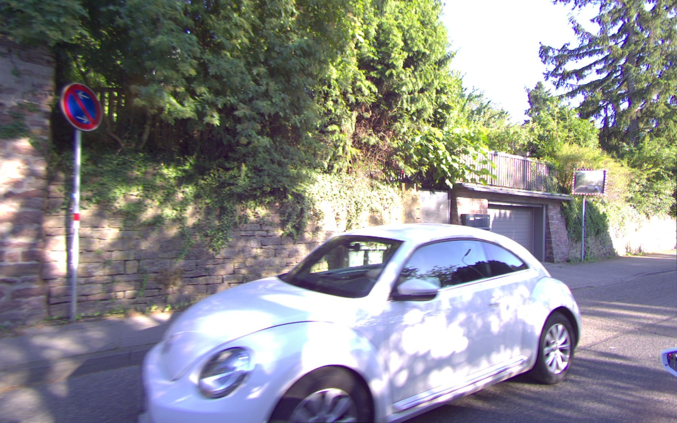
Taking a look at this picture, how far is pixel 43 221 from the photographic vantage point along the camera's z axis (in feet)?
15.4

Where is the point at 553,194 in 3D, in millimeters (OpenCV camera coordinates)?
(7424, -654, 12123)

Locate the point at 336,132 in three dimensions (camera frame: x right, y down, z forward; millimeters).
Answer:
(-97, -1681, 7385)

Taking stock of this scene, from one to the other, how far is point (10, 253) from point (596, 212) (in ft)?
59.6

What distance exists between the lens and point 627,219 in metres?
17.0

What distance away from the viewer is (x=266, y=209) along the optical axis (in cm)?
650

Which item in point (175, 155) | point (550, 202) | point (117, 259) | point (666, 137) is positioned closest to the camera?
point (117, 259)

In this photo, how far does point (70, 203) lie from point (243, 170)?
2.43 meters

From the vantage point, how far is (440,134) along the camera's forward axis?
8394mm

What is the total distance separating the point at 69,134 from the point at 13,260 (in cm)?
187

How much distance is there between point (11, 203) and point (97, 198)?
3.00 ft

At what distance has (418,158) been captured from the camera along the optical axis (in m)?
8.34

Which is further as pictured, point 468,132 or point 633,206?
point 633,206

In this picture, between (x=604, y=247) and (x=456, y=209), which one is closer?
(x=456, y=209)

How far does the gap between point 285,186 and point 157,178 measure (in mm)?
2106

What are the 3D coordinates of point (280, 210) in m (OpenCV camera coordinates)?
(-1.17, -0.06, 6.65)

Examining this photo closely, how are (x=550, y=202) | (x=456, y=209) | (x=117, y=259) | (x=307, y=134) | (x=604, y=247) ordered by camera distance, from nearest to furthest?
(x=117, y=259) < (x=307, y=134) < (x=456, y=209) < (x=550, y=202) < (x=604, y=247)

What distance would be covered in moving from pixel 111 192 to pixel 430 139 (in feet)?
21.6

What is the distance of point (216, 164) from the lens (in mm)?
6120

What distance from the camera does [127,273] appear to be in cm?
516

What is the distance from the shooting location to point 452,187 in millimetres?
9846

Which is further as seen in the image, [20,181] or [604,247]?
[604,247]

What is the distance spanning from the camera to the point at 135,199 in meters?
5.37
